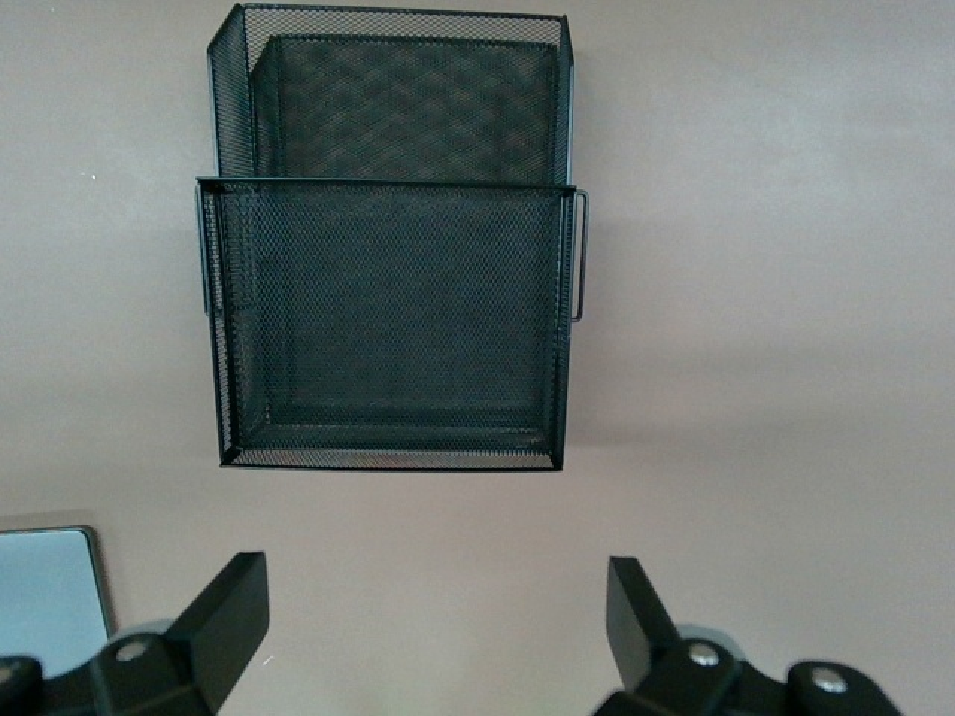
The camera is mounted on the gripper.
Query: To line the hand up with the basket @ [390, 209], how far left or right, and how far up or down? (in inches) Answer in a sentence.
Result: 2.0 inches left and 5.4 inches up should do it.
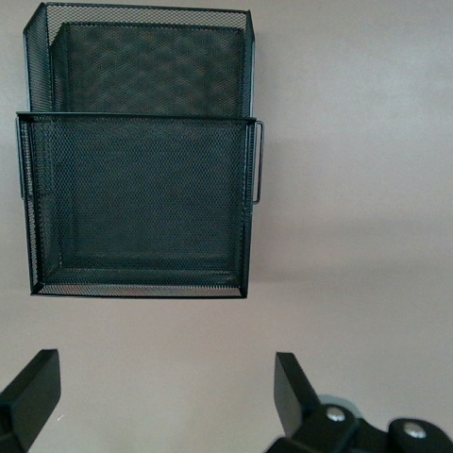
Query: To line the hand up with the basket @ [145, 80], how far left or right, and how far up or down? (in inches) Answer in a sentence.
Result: 2.1 inches left and 8.8 inches up should do it.
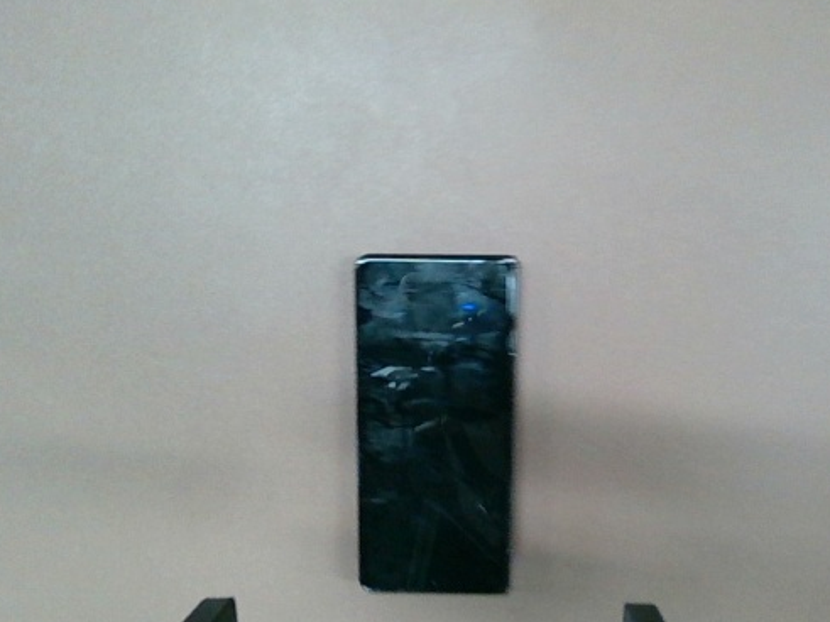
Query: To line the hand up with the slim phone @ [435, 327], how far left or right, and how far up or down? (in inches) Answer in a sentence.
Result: 0.3 inches left and 2.7 inches up should do it.
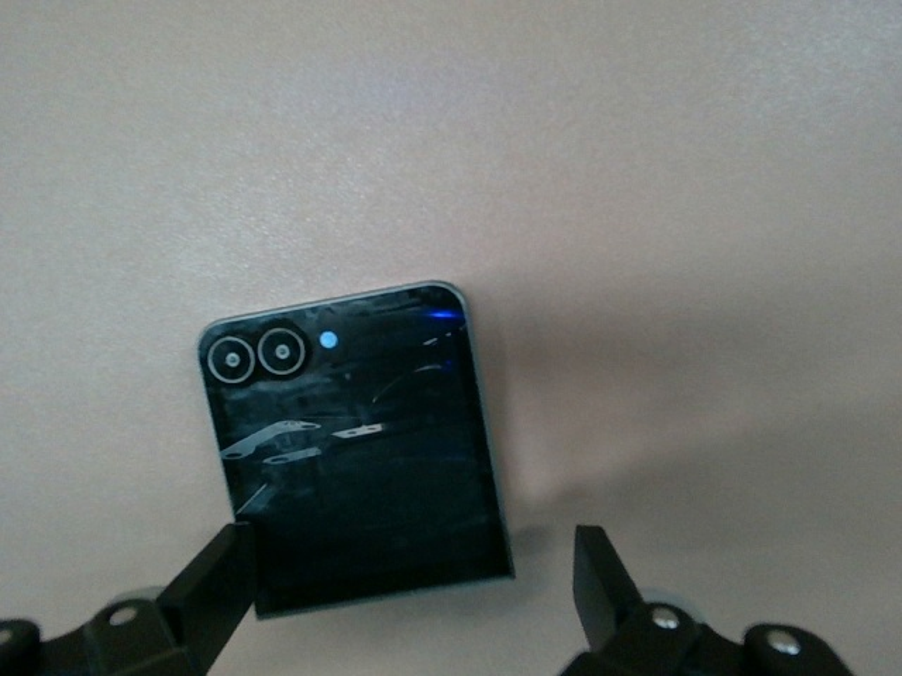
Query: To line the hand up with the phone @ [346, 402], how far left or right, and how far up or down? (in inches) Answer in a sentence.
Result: 0.7 inches left and 1.8 inches up should do it.
